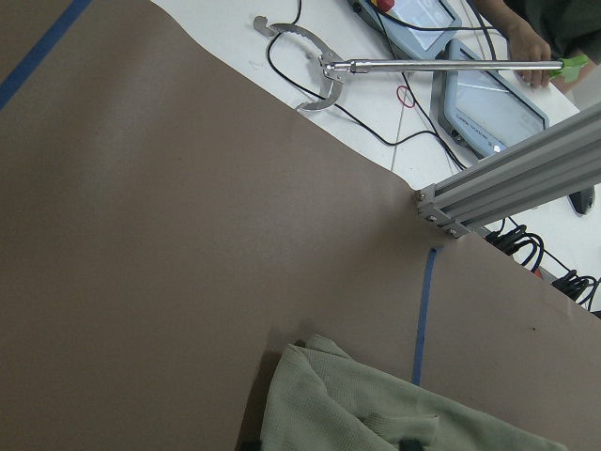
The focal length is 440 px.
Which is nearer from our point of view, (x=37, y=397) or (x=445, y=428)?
(x=37, y=397)

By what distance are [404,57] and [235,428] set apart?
0.65 metres

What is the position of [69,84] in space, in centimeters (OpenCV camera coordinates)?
(-16.9, -10.5, 31.8)

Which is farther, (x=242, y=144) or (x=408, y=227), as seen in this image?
(x=408, y=227)

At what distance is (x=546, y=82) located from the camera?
101.1 cm

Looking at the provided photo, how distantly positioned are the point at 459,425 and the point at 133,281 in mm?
329

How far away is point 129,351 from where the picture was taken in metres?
0.28

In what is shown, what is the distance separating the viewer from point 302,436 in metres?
0.33

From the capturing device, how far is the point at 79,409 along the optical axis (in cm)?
25.8

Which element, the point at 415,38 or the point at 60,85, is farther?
the point at 415,38

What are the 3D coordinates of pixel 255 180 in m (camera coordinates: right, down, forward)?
(-0.039, -0.041, 0.381)

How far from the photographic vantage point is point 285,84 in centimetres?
59.1

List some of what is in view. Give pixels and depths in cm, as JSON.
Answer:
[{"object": "aluminium post", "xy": [508, 178], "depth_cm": 40.1}]

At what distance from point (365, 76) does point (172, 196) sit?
465 mm

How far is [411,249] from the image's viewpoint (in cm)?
46.1

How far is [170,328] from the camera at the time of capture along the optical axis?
0.30 m

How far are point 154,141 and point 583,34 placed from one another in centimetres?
140.5

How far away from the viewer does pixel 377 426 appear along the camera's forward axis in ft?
1.20
